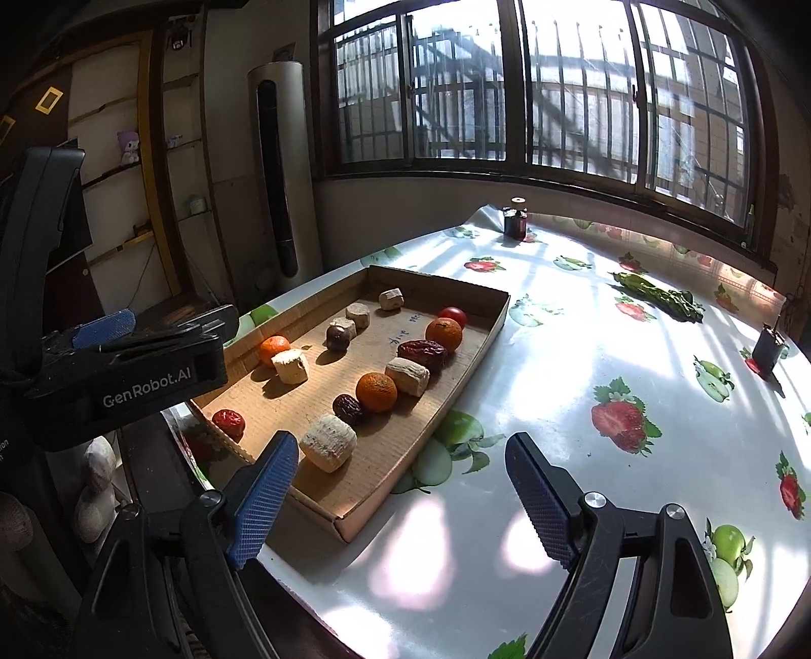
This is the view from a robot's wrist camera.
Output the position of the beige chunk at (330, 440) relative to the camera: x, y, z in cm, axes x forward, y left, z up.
(18.9, 4.4, -5.7)
